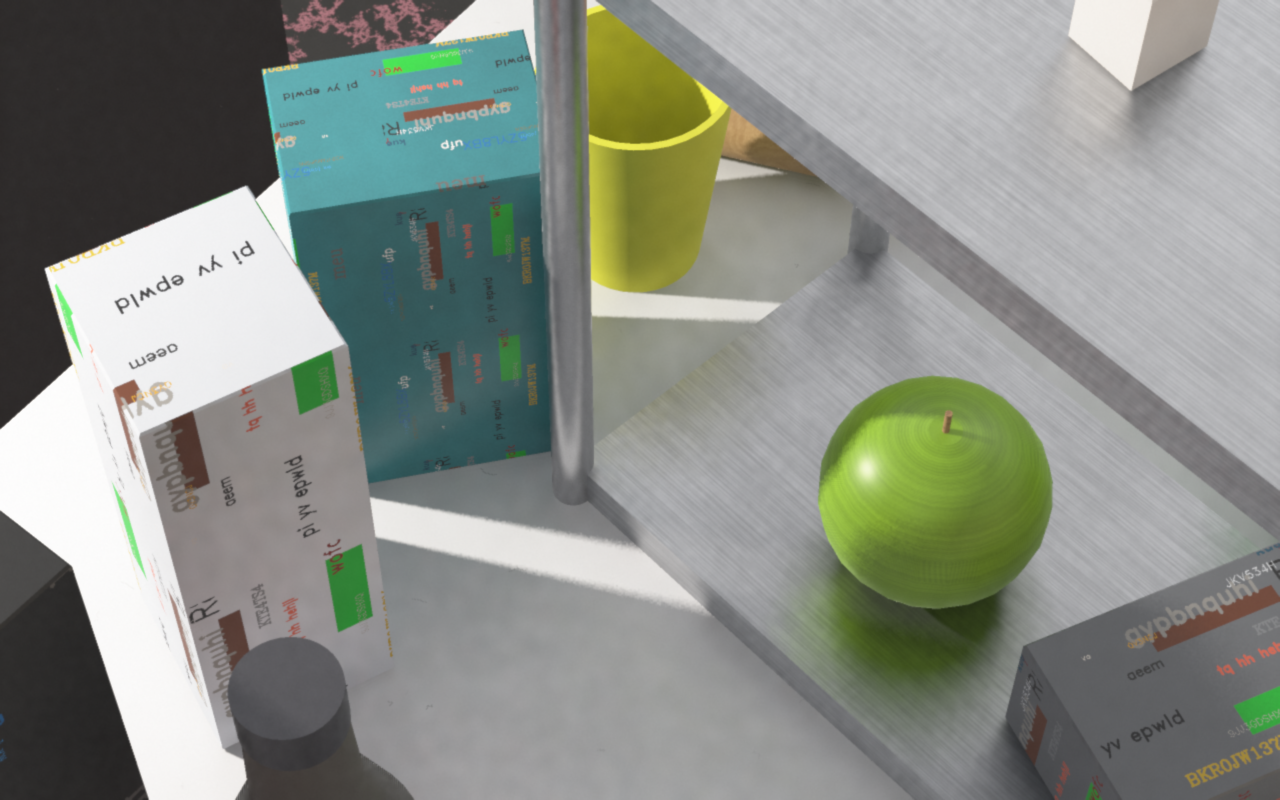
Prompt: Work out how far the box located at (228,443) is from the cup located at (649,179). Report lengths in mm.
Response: 242mm

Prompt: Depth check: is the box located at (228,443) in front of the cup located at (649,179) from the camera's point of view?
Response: yes

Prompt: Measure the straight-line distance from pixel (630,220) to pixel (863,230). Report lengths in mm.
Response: 95mm

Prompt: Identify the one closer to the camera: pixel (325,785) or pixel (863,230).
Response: pixel (325,785)

